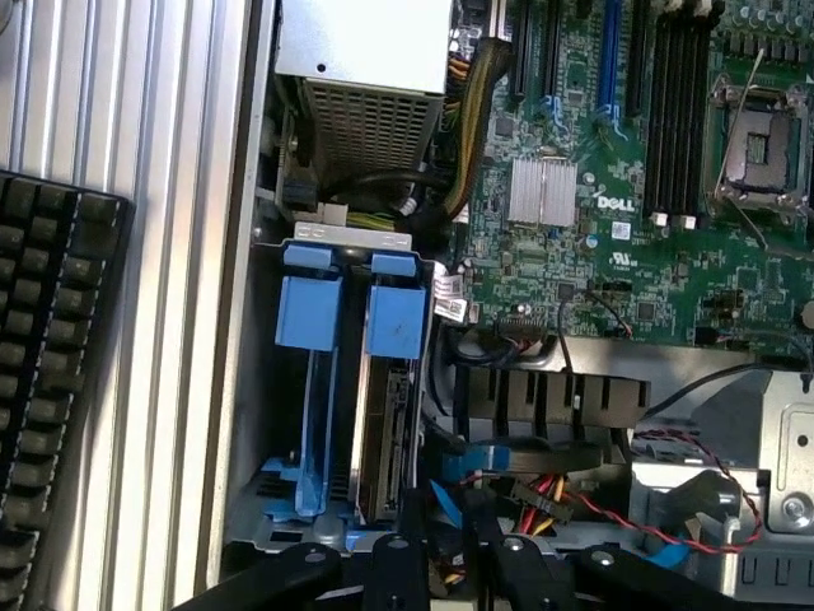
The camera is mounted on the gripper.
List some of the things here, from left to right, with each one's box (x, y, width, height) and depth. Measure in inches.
black keyboard: [0, 172, 132, 439]; 11.7 in
silver heat sink: [304, 79, 139, 100]; 8.7 in
black cable bundle: [321, 169, 128, 32]; 9.7 in
black cable bundle: [443, 327, 76, 41]; 12.6 in
black cable bundle: [444, 38, 69, 181]; 9.9 in
green motherboard: [457, 0, 357, 349]; 13.3 in
silver heat sink: [507, 158, 70, 69]; 12.7 in
black memory slot: [511, 0, 23, 101]; 12.9 in
black memory slot: [541, 0, 21, 97]; 12.9 in
red cable: [566, 430, 197, 125]; 10.3 in
black memory slot: [626, 0, 24, 117]; 13.2 in
black memory slot: [644, 17, 28, 199]; 13.3 in
black memory slot: [688, 5, 33, 211]; 13.3 in
metal CPU socket: [706, 85, 103, 131]; 13.6 in

